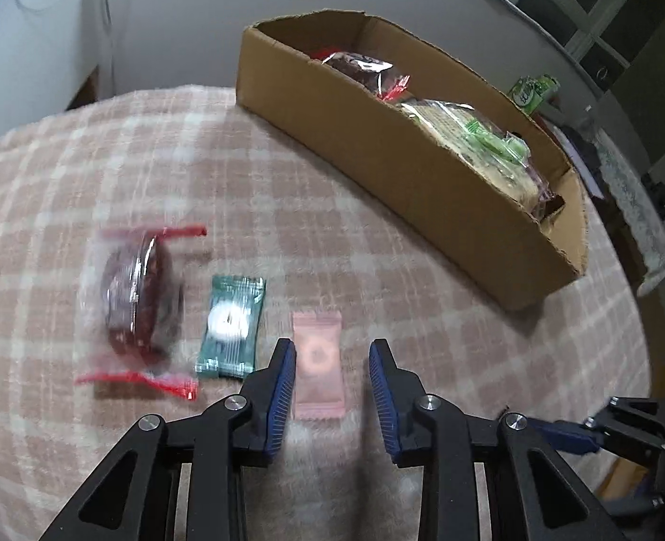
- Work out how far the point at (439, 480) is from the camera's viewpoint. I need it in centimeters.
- 5 cm.
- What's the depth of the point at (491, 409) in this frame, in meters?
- 0.14 m.
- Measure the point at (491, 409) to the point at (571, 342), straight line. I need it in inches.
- 5 in.
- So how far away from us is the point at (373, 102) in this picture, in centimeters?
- 12 cm.
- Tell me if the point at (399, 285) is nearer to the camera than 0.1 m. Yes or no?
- No.
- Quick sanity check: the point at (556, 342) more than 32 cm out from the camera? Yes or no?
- No.
